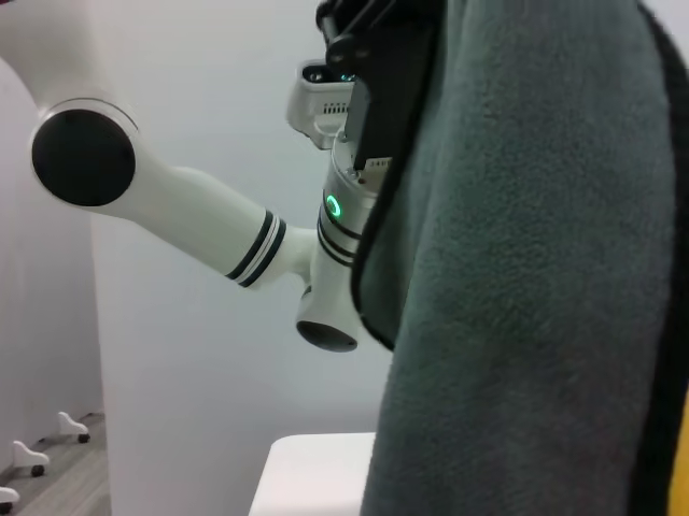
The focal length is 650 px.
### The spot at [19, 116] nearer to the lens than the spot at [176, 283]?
Nope

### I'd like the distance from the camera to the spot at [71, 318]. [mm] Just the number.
4159

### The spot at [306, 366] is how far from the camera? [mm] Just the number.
832

